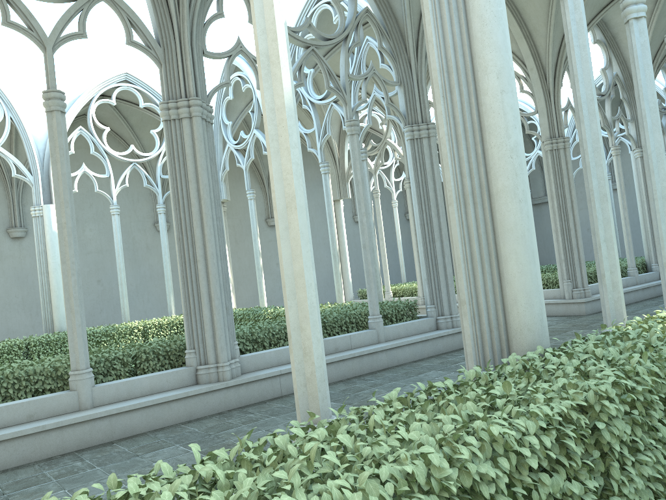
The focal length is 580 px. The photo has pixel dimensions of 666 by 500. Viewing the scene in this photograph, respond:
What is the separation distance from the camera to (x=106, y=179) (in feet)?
64.1

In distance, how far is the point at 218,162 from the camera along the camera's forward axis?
16662 mm

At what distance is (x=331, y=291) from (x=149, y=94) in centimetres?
1177

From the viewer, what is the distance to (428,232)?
10383 millimetres

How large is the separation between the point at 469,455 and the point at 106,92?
17869 mm

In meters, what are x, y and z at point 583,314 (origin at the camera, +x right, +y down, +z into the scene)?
(5.58, 1.43, 12.88)

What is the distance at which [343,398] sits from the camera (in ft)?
23.8

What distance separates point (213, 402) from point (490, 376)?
4.77m

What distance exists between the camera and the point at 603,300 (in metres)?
5.14

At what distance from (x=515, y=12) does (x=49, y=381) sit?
1185 cm

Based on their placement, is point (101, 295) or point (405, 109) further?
point (101, 295)

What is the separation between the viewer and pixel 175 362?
7710 mm

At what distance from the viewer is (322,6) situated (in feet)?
40.9

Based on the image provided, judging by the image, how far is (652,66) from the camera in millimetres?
5945

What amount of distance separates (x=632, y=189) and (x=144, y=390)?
23.4 meters

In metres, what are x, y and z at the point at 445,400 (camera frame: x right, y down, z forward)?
(0.52, 0.70, 2.67)

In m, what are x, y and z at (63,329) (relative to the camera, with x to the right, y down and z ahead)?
(-6.58, 1.95, 14.09)

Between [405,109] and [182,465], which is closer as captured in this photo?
[182,465]

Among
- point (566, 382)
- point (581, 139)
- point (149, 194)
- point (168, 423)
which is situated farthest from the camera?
point (149, 194)

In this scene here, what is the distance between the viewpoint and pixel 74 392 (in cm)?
652

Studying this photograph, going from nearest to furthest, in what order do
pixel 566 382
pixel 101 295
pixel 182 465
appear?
pixel 182 465 → pixel 566 382 → pixel 101 295

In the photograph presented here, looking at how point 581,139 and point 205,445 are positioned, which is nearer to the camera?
point 581,139

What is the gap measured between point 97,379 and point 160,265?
13742mm
